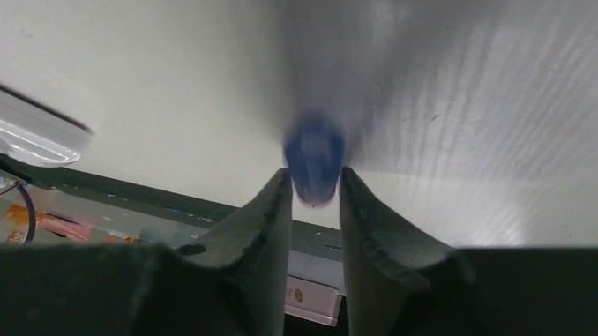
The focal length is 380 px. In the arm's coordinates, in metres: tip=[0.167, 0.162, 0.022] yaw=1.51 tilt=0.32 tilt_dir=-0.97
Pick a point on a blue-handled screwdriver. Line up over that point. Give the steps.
Blue-handled screwdriver: at (315, 153)
Where the gripper would land: (316, 173)
Offset right in the image ≈ -0.002 m
Offset up in the image ≈ 0.011 m
Image right, in the arm's axes = (cos(yaw), sin(yaw)) = (cos(1.51), sin(1.51)) = (0.061, 0.998)
Image up, in the arm's axes = (-sin(yaw), cos(yaw)) = (-0.998, 0.061)
Move = offset right × image right + offset up × image up = -0.002 × (0.061, 0.998) + 0.011 × (-0.998, 0.061) = (-0.011, -0.001) m
Target = tip + move = (0.167, 0.162) + (-0.011, -0.001) = (0.156, 0.161) m
Length of the move = √((-0.011)² + (-0.001)²) = 0.011 m
Lined up before the move (within 0.02 m)? 0.011 < 0.02, so yes
